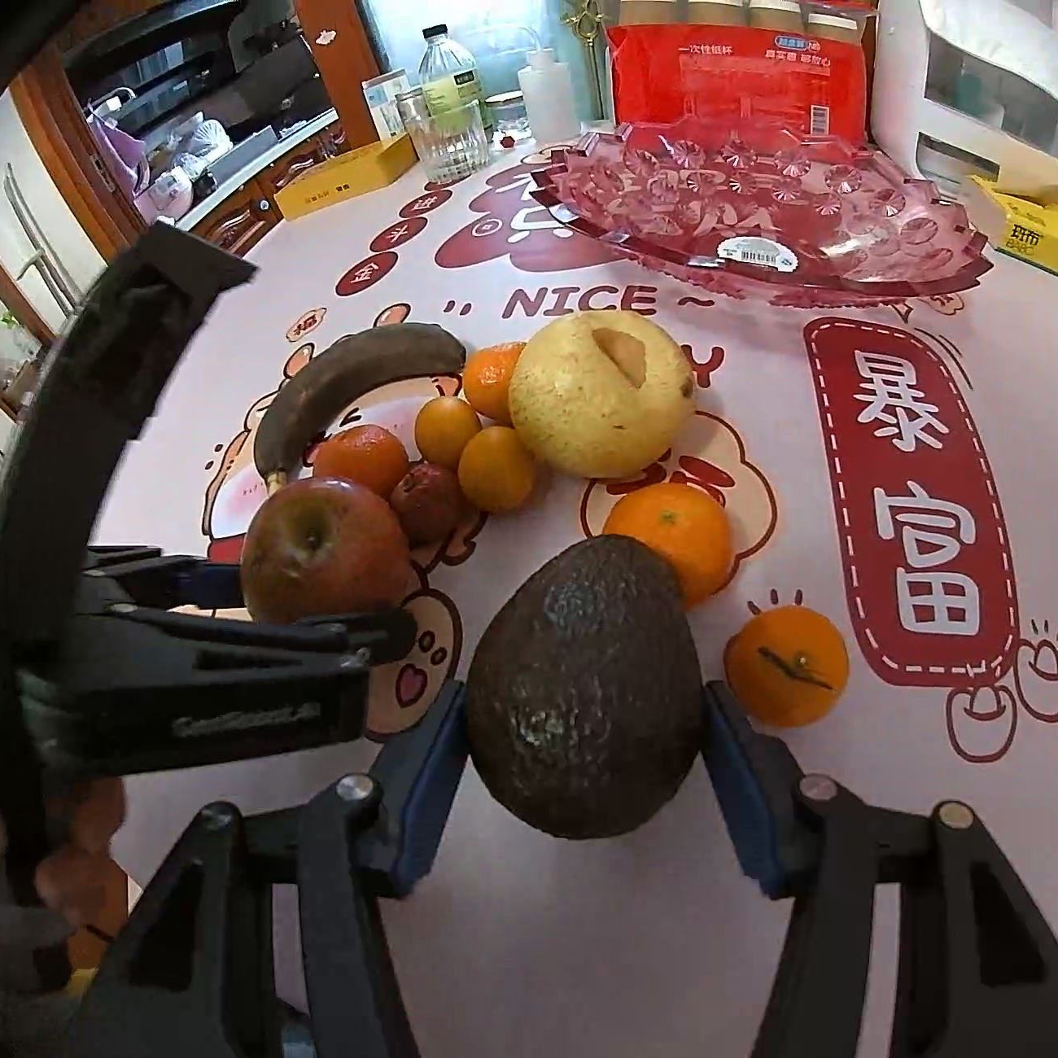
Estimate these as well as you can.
- Would a stick that only spans the distance from the camera to the small orange near <679, 523> be long enough to touch the dark avocado from the camera?
- yes
- Looking from the bottom of the picture upward, is the small orange near <679, 523> seen earlier than the dark avocado?
- no
